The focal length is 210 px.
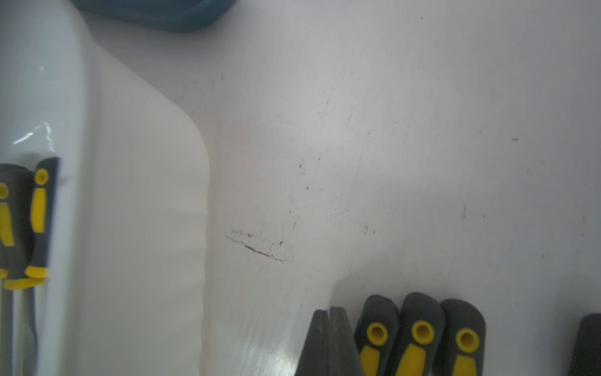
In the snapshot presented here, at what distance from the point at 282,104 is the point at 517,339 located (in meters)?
0.152

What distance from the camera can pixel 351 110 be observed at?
4.36 inches

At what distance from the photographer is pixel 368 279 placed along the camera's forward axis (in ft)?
0.336

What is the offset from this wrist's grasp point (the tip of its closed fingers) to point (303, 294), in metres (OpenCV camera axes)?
(-0.010, -0.005, 0.011)

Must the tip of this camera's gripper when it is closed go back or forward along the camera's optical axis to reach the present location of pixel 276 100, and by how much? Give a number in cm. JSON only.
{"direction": "forward", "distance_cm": 2.1}

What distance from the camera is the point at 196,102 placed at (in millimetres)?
121

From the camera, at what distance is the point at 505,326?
94mm

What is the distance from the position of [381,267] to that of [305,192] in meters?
0.051

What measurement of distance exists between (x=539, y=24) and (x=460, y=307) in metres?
0.134

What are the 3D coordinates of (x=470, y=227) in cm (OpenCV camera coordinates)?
(7.5, 1.4, 9.9)

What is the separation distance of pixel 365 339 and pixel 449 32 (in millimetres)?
145

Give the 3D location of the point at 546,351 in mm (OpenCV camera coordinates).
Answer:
(102, 63, 91)

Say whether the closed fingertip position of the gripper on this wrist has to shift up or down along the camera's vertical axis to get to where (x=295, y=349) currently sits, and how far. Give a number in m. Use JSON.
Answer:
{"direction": "down", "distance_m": 0.020}

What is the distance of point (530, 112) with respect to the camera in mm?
101

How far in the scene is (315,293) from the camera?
10.5cm

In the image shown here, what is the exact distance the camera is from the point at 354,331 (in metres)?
0.101

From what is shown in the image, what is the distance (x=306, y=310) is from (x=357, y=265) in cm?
3.2

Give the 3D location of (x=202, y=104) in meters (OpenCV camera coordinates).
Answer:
(-0.063, -0.049, 0.120)

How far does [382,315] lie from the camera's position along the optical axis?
0.086 m

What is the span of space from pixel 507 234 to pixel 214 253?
0.143 metres

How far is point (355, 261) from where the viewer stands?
0.104 meters

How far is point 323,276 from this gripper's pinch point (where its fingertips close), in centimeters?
1.7
